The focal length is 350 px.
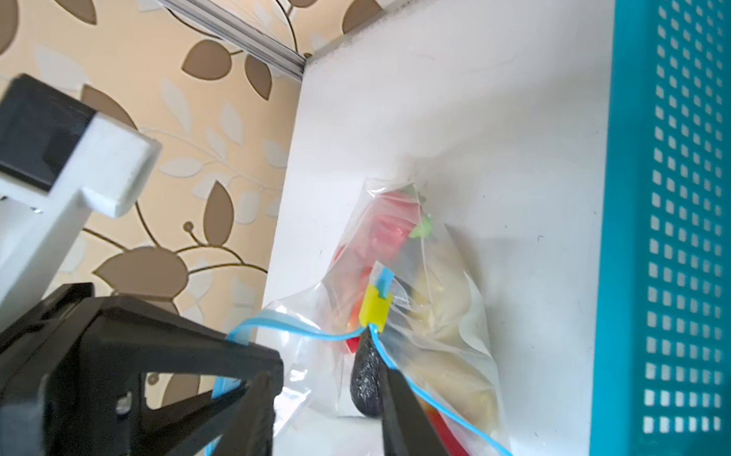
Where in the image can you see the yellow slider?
(377, 309)

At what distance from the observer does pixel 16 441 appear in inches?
3.42

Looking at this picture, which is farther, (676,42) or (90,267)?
(90,267)

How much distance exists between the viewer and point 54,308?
13.6 cm

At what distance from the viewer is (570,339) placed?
0.920ft

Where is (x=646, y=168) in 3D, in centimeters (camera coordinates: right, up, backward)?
(13.2, 2.8, -17.9)

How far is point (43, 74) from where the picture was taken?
428 mm

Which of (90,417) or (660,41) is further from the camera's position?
(660,41)

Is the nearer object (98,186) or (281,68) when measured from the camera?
(98,186)

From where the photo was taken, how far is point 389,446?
84mm

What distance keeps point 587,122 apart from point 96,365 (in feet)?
1.136

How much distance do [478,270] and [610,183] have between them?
164mm

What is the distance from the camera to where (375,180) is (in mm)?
454

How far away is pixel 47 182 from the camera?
10.4cm

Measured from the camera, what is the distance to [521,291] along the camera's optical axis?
12.14 inches

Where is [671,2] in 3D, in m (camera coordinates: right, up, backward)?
(0.166, 0.117, -0.199)

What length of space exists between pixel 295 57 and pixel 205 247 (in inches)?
15.93

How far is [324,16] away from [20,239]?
1.927 ft
